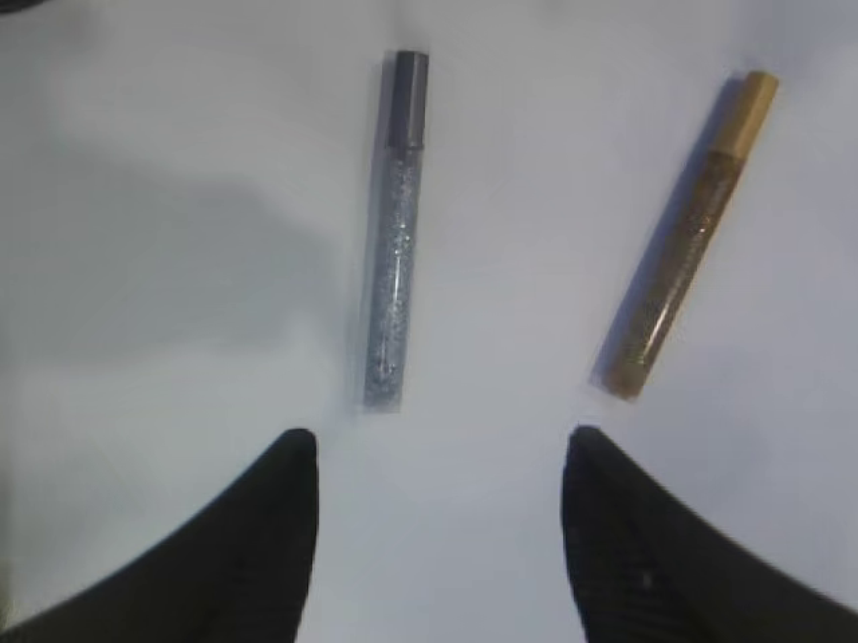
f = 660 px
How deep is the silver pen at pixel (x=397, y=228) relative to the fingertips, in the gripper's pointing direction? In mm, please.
around 125 millimetres
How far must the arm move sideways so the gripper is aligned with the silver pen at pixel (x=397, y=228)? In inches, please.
left by 0.6 inches
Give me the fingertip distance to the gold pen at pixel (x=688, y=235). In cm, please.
around 16.1 centimetres
